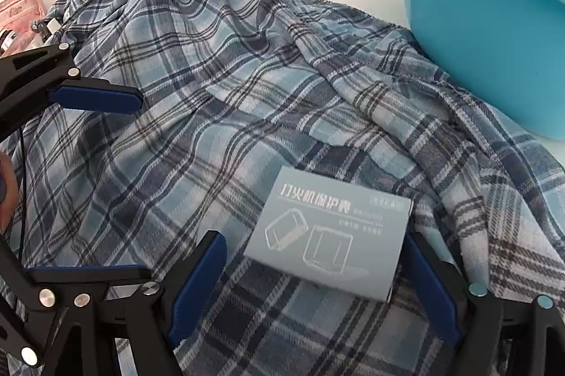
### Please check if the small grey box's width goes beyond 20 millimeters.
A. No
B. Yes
B.

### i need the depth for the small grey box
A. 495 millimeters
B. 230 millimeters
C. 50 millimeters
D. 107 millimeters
D.

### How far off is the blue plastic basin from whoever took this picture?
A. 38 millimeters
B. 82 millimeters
B.

